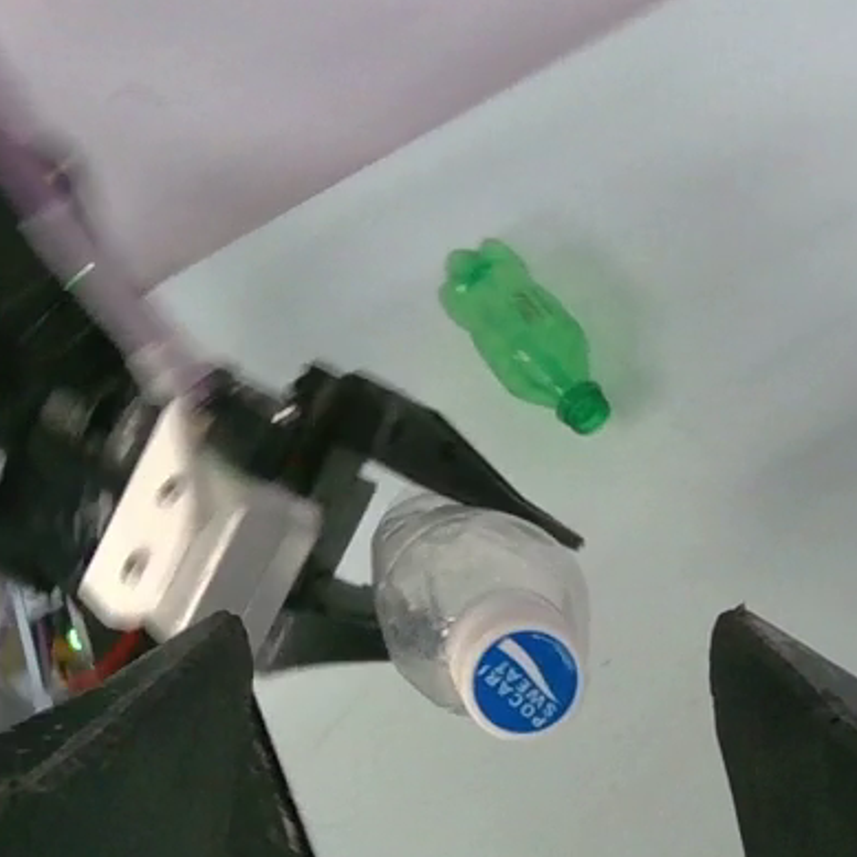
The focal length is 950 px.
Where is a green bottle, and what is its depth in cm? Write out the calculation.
Position in the image: (523, 324)
Edges: (492, 369), (563, 306)
Size in pixels = sqrt((563 - 492)^2 + (369 - 306)^2) = 95 px
True size: about 5.9 cm
Distance from the camera = focal length * true size / size in pixels = 950 * 5.9 / 95 = 59.0 cm
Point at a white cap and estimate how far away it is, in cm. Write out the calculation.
Position in the image: (516, 659)
Edges: (485, 600), (550, 730)
Size in pixels = sqrt((550 - 485)^2 + (730 - 600)^2) = 145 px
True size: about 3.4 cm
Distance from the camera = focal length * true size / size in pixels = 950 * 3.4 / 145 = 22.3 cm
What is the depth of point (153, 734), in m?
0.10
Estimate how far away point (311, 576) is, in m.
0.32
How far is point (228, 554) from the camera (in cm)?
21.4
